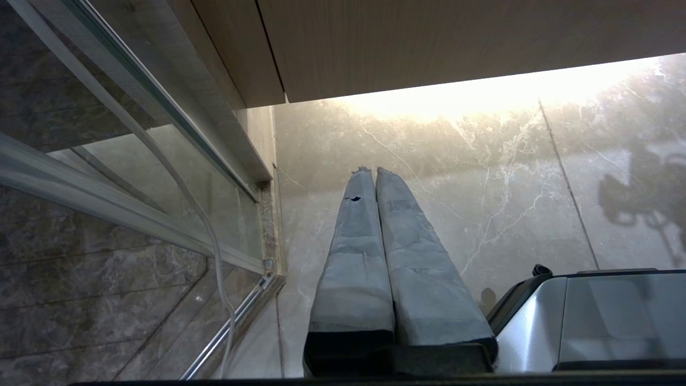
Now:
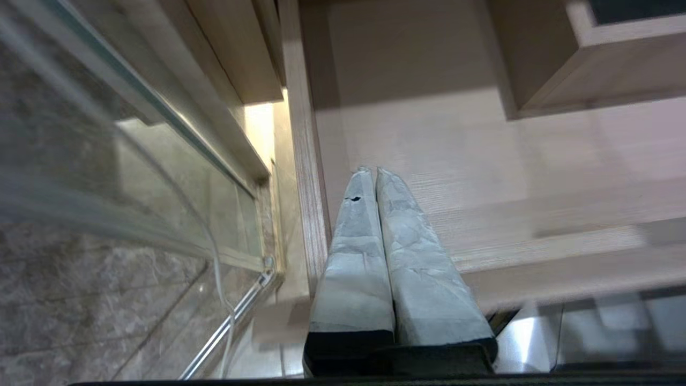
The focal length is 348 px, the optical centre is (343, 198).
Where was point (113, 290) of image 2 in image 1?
[113, 293]
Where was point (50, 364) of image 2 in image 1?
[48, 368]
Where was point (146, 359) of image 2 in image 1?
[145, 363]
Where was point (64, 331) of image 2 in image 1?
[63, 334]
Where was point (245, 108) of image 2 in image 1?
[248, 111]
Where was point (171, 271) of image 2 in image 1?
[171, 273]
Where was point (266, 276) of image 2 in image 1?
[266, 279]
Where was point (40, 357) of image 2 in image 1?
[38, 361]
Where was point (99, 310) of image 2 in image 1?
[98, 313]
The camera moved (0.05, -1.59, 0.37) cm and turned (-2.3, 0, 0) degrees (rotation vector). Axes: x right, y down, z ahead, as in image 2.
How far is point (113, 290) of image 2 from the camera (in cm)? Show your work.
Match in image 1: (113, 293)
Lens distortion: small
Corrected for the turn = (113, 293) rotated by (2.3, 0, 0) degrees = (115, 278)
Parallax in y = 278 − 290 = -12 px
Pixels from centre = 278 − 198 = 80 px
Depth = (focal length × move down − pixels from centre × move ahead) / parallax = (348 × (-1.59) − 80 × 0.37) / (-12) = (-553.32 − 29.6) / (-12) = -582.92 / (-12) = 48.6 cm
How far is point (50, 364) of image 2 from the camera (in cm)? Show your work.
Match in image 1: (48, 368)
Lens distortion: small
Corrected for the turn = (48, 368) rotated by (2.3, 0, 0) degrees = (53, 351)
Parallax in y = 351 − 364 = -13 px
Pixels from centre = 351 − 198 = 153 px
Depth = (focal length × move down − pixels from centre × move ahead) / parallax = (348 × (-1.59) − 153 × 0.37) / (-13) = (-553.32 − 56.61) / (-13) = -609.93 / (-13) = 46.9 cm
